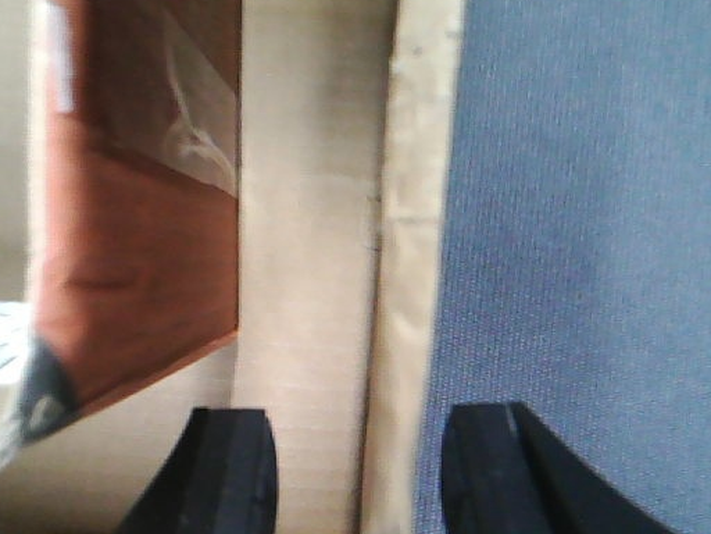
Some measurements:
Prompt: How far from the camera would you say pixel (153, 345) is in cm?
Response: ~12.4cm

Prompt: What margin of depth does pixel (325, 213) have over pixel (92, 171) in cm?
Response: ~16.7cm

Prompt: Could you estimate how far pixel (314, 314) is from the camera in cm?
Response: ~25.7cm

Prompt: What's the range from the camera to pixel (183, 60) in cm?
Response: ~13.9cm

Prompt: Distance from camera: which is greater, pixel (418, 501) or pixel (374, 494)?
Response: pixel (418, 501)

